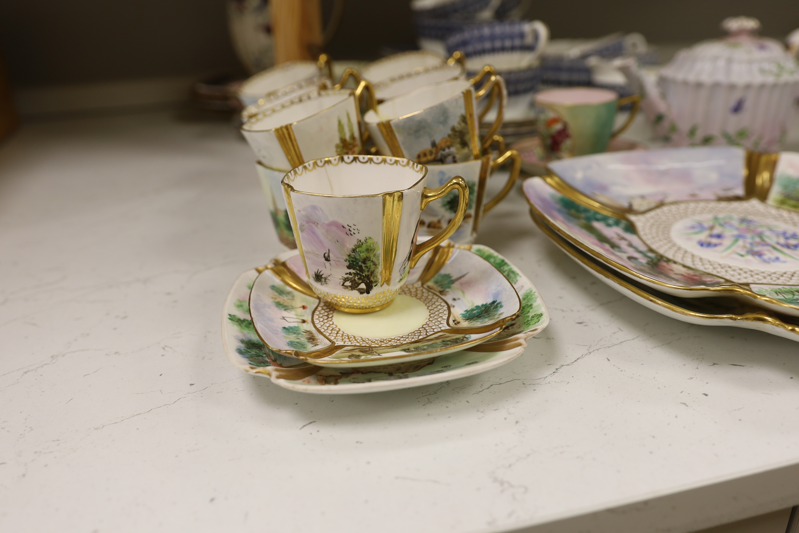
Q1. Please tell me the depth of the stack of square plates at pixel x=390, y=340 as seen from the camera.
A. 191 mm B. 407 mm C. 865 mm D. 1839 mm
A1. B

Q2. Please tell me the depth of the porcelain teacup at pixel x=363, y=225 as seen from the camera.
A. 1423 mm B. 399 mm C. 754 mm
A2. B

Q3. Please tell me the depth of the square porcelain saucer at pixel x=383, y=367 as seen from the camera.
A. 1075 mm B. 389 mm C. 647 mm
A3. B

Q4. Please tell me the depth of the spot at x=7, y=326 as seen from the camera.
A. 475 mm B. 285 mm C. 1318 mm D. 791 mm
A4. A

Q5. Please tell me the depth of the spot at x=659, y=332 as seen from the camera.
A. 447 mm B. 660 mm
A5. A

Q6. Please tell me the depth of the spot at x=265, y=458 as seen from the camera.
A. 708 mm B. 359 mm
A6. B

